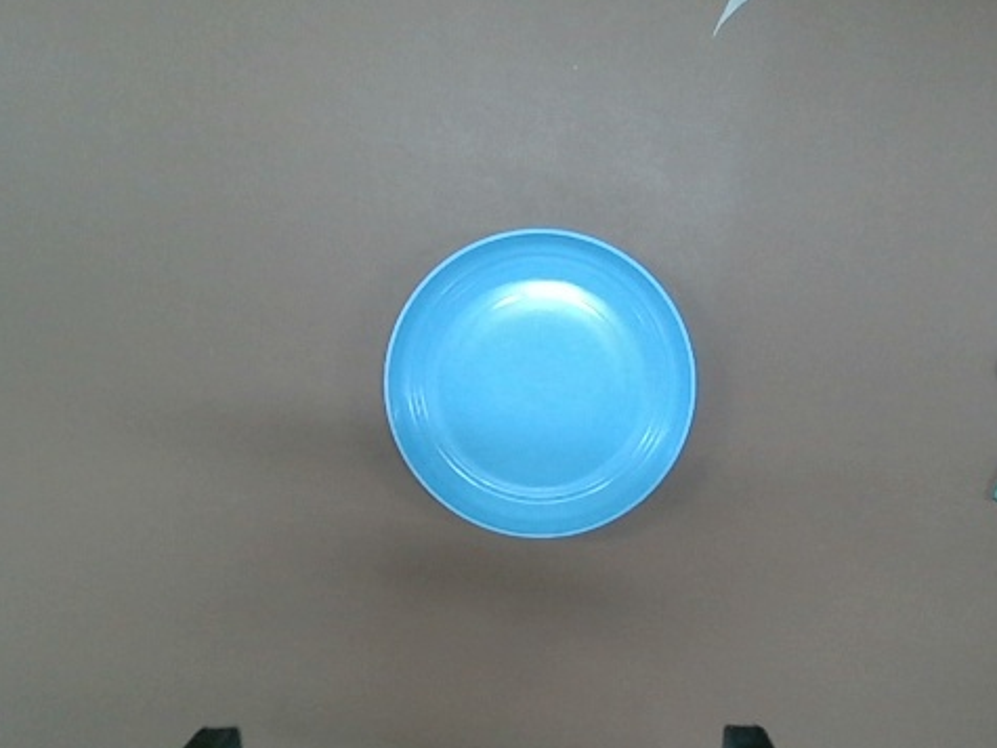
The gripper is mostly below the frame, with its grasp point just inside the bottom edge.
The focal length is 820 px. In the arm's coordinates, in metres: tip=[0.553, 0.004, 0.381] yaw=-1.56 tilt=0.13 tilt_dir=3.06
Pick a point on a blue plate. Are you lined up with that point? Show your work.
Blue plate: at (540, 387)
Where the gripper would land: (525, 407)
Gap right in the picture ≈ 0.010 m
Gap up in the picture ≈ 0.013 m
Picture right, in the arm's axes = (cos(yaw), sin(yaw)) = (cos(-1.56), sin(-1.56)) = (0.011, -1.000)
Picture up, in the arm's axes = (-sin(yaw), cos(yaw)) = (1.000, 0.011)
Move = gap right × picture right + gap up × picture up = 0.010 × (0.011, -1.000) + 0.013 × (1.000, 0.011) = (0.013, -0.010) m
Goal = tip + move = (0.553, 0.004) + (0.013, -0.010) = (0.566, -0.006) m
Distance to move = √(0.013² + (-0.010)²) = 0.016 m
Lined up (within 0.02 m)? 0.016 < 0.02, so yes
